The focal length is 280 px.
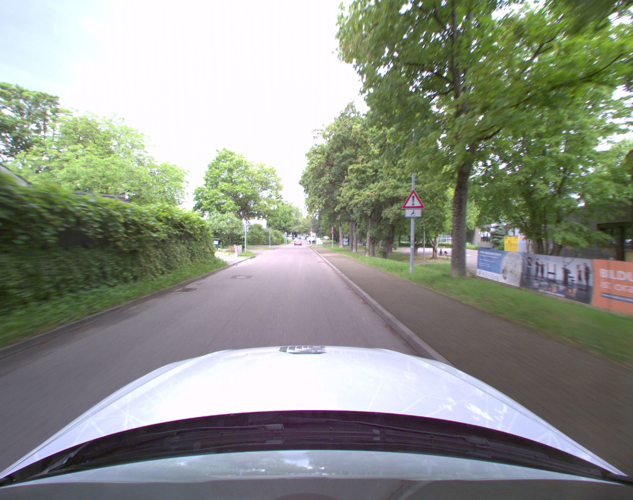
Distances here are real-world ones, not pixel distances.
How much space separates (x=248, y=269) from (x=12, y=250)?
9610 mm

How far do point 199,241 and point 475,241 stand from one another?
6385 cm

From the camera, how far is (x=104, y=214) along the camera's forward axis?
21.6 feet

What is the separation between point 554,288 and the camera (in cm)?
1335

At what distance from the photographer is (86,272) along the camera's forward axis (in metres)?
5.99

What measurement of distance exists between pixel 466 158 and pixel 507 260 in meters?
10.9

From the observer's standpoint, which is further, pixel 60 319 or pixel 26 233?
pixel 26 233

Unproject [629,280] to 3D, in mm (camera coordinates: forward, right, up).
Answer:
(10368, 10571, -1003)

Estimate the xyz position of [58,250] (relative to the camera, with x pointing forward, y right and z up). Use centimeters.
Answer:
(547, -535, -1)

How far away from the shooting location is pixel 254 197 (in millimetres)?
38540

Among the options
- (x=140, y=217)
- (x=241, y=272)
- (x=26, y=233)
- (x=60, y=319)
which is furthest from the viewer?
(x=241, y=272)

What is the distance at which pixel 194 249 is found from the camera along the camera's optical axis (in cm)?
1229

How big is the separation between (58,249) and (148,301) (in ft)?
7.04

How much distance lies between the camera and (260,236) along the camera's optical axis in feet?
176

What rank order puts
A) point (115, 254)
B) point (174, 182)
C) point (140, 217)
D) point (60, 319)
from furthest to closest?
1. point (174, 182)
2. point (140, 217)
3. point (115, 254)
4. point (60, 319)

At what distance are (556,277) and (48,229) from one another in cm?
1776

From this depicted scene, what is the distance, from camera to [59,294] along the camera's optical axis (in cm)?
535

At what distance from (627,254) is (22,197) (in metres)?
21.8

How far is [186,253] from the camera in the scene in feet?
37.5

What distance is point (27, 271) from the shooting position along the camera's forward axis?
466cm

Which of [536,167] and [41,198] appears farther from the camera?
[536,167]

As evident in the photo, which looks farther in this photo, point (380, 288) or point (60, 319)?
point (380, 288)

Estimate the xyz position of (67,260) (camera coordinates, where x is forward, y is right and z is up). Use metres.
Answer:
(5.53, -5.19, -0.22)
